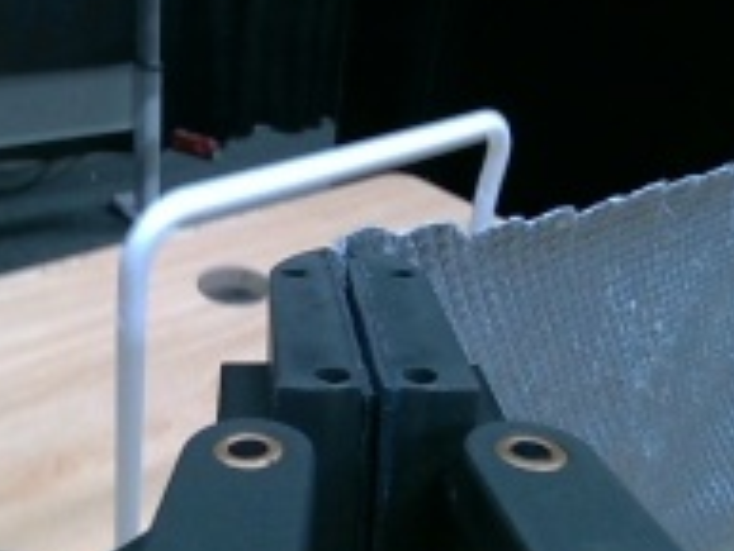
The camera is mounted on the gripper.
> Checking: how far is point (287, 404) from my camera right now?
Estimated at 0.08 meters.
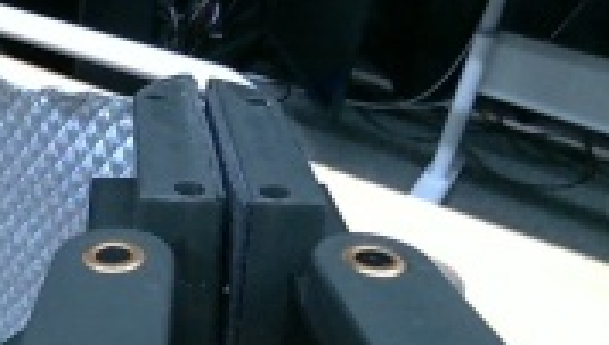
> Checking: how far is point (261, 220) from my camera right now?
Estimated at 0.08 meters.
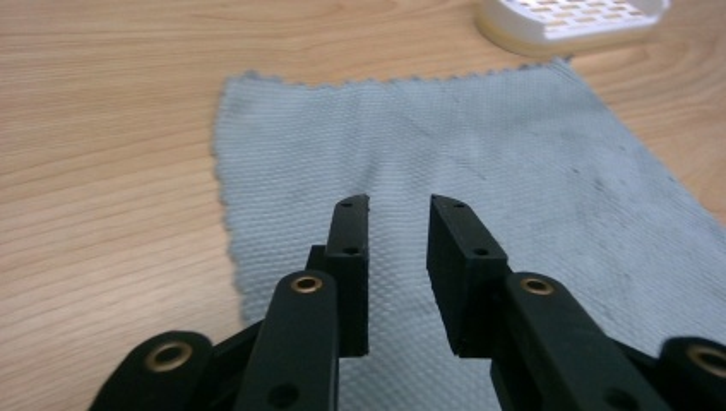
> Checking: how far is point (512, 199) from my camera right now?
Estimated at 0.18 meters.
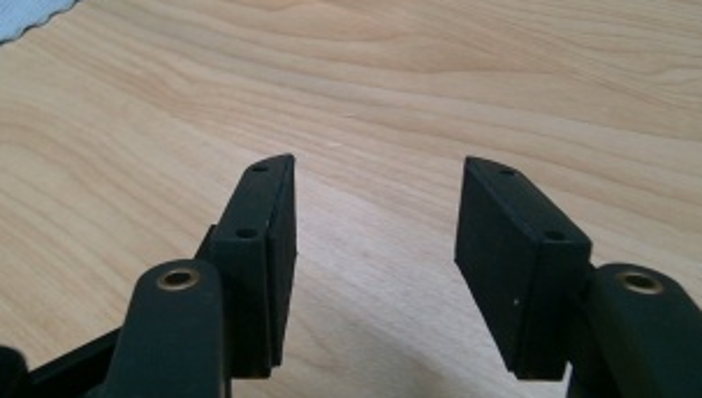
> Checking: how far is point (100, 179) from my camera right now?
Estimated at 0.17 meters.
